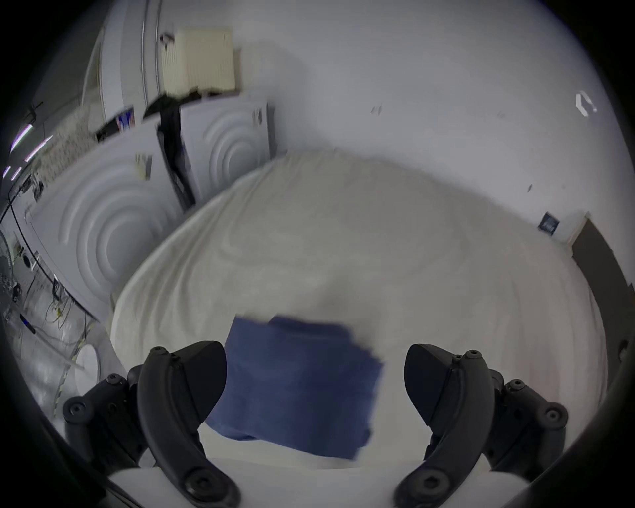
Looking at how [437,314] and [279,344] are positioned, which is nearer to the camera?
[279,344]

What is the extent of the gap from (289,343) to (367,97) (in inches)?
42.94

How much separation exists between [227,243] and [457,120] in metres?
1.12

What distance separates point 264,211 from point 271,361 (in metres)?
0.39

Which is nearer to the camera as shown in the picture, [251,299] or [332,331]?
[332,331]

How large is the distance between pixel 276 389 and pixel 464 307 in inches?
15.10

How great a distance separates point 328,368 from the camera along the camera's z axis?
0.764 feet

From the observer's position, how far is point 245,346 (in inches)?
9.47

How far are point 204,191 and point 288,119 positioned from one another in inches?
27.61

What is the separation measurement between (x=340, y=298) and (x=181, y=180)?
0.80 meters

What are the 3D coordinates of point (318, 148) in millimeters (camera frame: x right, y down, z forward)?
(5, -653, 1038)

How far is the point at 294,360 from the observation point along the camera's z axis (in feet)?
0.76

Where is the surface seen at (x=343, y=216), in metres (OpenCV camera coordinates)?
(0.068, -0.103, 0.494)

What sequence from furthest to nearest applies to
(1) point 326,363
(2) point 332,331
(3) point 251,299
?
(3) point 251,299 → (2) point 332,331 → (1) point 326,363

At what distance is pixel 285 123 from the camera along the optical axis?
3.278 ft

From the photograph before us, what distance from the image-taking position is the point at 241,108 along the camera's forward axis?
692mm

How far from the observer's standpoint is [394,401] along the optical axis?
0.21m

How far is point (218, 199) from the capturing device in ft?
1.82

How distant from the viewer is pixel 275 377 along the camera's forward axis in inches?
8.52

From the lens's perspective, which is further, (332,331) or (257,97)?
(257,97)

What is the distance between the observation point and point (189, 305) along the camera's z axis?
1.001 feet

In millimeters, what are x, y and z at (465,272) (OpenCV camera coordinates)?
(360, 43, 369)

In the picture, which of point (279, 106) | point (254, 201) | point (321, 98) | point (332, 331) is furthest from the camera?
point (279, 106)
